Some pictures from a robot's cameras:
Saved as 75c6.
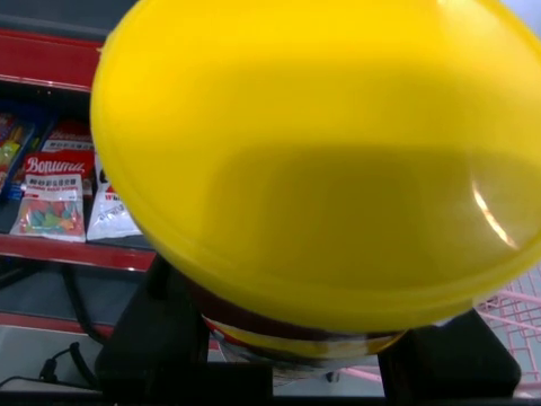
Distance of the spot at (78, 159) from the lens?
around 25.8 inches

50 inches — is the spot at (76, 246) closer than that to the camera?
yep

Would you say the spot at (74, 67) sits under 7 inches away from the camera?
nope

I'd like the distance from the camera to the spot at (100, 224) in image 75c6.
around 24.9 inches

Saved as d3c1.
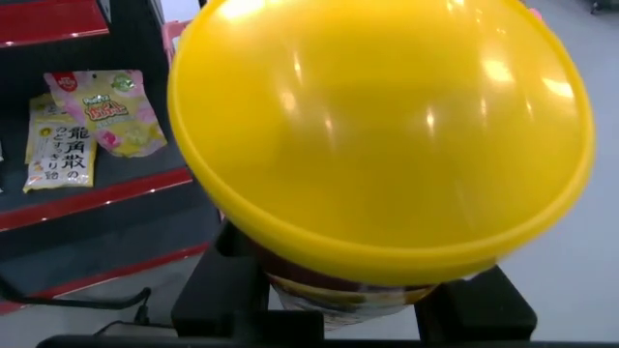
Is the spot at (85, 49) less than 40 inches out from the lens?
yep

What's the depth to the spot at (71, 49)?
around 27.6 inches

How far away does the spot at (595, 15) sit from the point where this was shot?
around 86.5 inches

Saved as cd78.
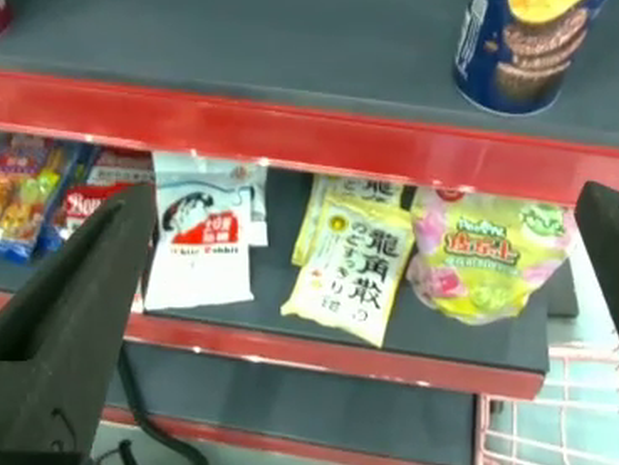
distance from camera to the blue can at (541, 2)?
around 10.0 inches

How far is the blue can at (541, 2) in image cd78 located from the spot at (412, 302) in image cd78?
around 19.4 inches

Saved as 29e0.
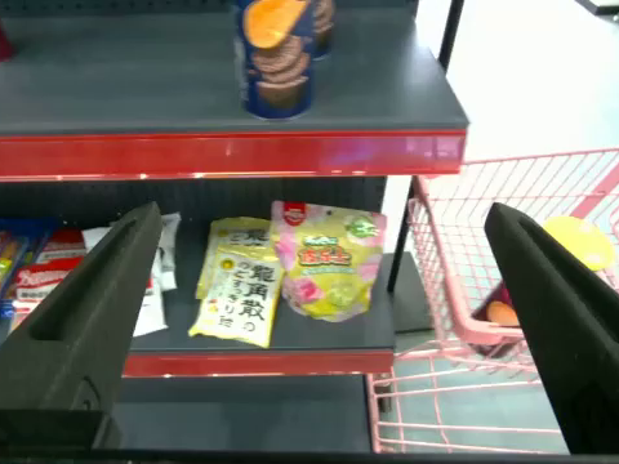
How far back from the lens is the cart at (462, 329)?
around 18.7 inches

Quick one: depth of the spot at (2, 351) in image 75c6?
around 36.7 inches

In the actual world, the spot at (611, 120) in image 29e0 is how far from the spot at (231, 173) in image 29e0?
around 100.9 inches

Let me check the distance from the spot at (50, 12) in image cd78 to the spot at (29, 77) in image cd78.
around 2.4 inches

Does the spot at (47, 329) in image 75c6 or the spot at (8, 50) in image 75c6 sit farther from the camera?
the spot at (47, 329) in image 75c6

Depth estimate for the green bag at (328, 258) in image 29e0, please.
around 25.2 inches

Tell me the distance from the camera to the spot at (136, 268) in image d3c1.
around 40.5 inches

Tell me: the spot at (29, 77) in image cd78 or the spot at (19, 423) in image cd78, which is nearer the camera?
the spot at (19, 423) in image cd78

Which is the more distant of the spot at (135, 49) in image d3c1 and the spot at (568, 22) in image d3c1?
the spot at (568, 22) in image d3c1

